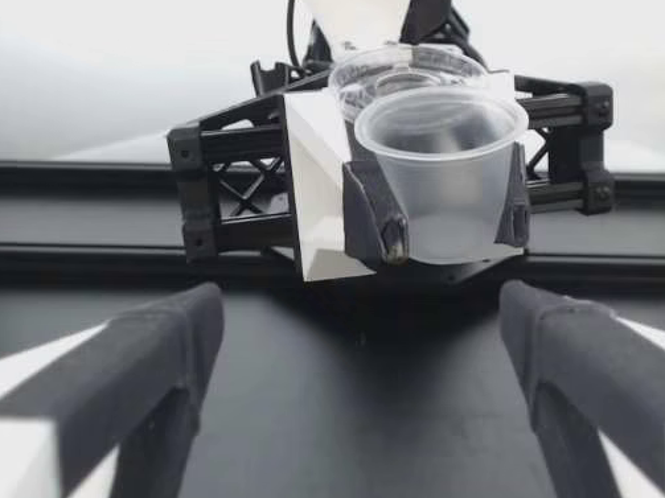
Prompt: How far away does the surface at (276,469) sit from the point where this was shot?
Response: Somewhere near 43.8 centimeters.

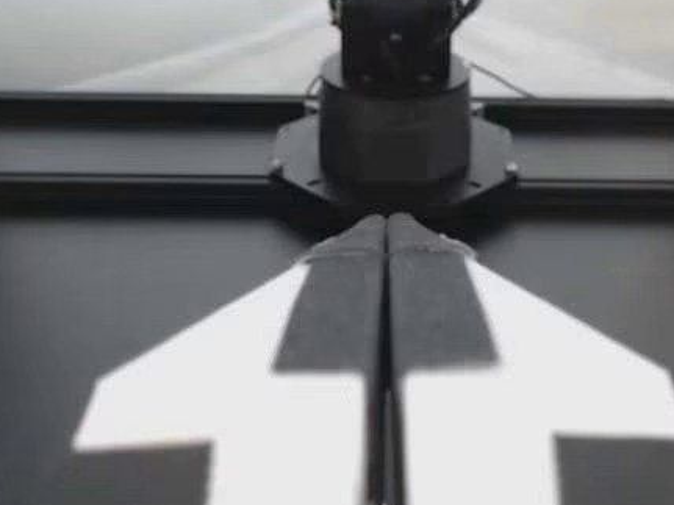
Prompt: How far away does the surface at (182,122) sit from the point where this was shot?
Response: Somewhere near 93.0 centimeters.

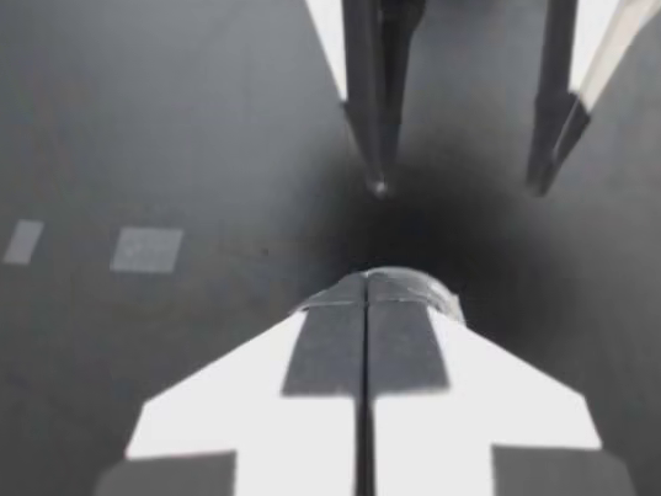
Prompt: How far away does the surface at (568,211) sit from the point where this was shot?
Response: Somewhere near 29.2 centimeters.

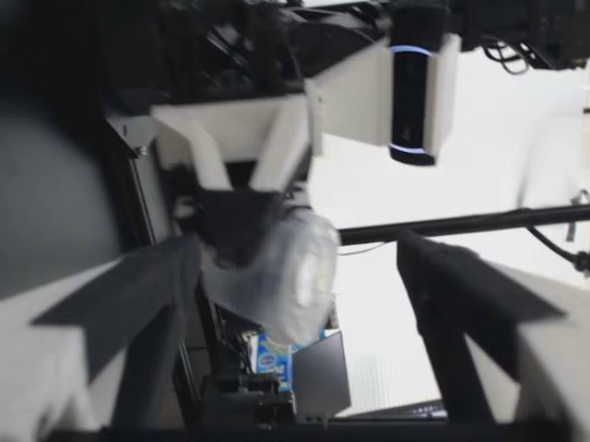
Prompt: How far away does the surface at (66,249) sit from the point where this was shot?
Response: Somewhere near 45.6 centimeters.

